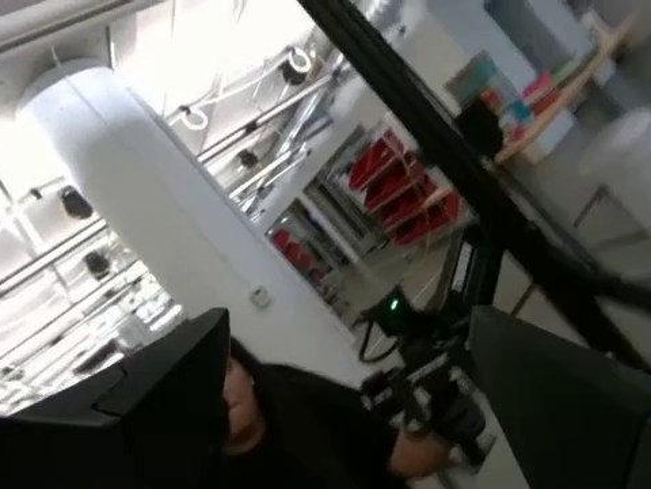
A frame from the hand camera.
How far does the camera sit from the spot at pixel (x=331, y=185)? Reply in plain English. Close to 16.9 ft.
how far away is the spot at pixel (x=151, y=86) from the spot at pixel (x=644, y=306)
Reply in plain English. 11.5 ft or so.
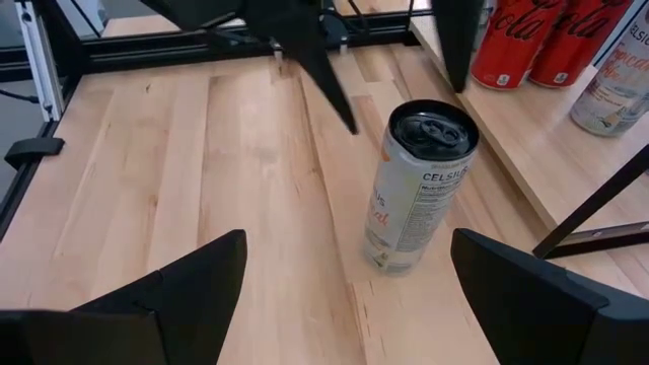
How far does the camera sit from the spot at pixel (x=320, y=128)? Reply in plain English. Close to 1.4 ft.
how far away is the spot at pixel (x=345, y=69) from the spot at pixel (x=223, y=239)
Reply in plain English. 1.5 ft or so.
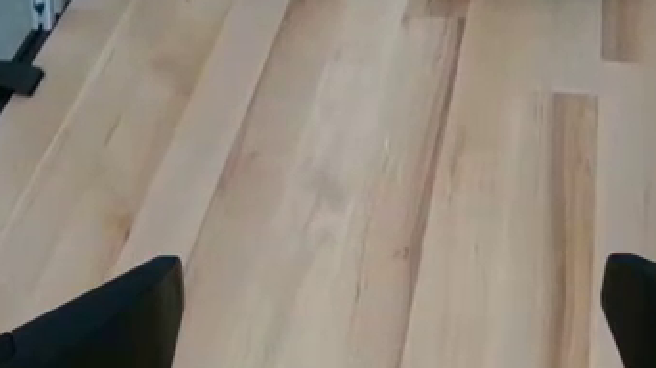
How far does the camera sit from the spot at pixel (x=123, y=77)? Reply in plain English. Close to 1.6 ft.
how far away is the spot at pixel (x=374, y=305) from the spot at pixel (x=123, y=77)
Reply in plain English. 0.9 ft or so.
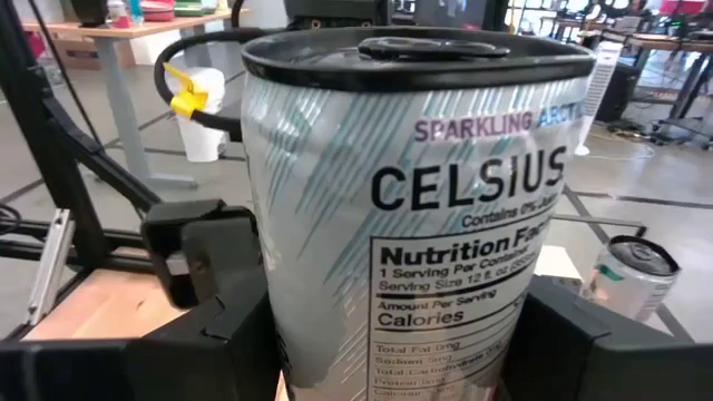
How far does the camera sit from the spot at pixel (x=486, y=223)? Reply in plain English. Close to 0.2 ft.
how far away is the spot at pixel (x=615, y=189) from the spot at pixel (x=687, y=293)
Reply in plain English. 3.6 ft or so.
